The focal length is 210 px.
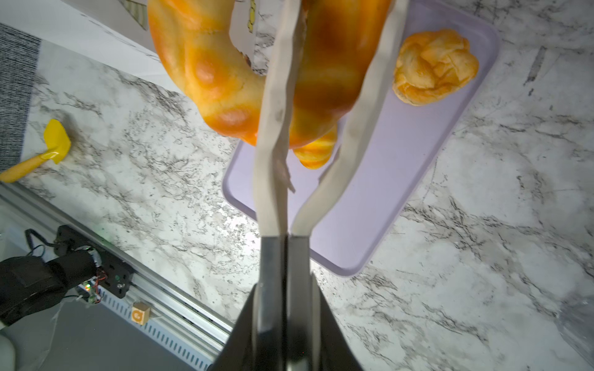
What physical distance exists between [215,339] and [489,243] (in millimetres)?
495

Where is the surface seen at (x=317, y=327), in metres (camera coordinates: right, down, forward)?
(0.009, 0.044, 0.065)

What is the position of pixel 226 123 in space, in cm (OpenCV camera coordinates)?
(-3.1, -2.6, 10.6)

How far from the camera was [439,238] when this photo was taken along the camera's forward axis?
0.31 meters

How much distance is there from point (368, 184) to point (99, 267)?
1.834 feet

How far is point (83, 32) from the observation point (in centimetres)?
16.0

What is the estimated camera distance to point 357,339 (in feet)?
1.15

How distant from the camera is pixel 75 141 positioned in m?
0.43

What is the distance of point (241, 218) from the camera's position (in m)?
0.37

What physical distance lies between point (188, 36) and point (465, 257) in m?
0.41

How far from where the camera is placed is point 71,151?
43.9 cm

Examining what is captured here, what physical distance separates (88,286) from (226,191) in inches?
15.93

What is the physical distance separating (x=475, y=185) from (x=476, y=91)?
0.393 ft

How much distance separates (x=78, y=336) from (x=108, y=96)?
1.728 ft

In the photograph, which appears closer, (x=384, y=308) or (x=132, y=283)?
(x=384, y=308)

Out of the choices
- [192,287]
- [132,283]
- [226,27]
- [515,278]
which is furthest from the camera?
[132,283]

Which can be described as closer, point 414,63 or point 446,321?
point 414,63

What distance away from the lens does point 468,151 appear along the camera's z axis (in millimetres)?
290

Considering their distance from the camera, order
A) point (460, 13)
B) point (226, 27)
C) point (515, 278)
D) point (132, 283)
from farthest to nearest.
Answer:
1. point (132, 283)
2. point (515, 278)
3. point (460, 13)
4. point (226, 27)

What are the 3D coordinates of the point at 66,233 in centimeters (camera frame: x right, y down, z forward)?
(-48.2, 11.3, 45.0)

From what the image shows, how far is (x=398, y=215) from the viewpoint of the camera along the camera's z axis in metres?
0.30

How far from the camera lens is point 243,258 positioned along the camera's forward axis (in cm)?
38.0

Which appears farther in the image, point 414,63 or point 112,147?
point 112,147
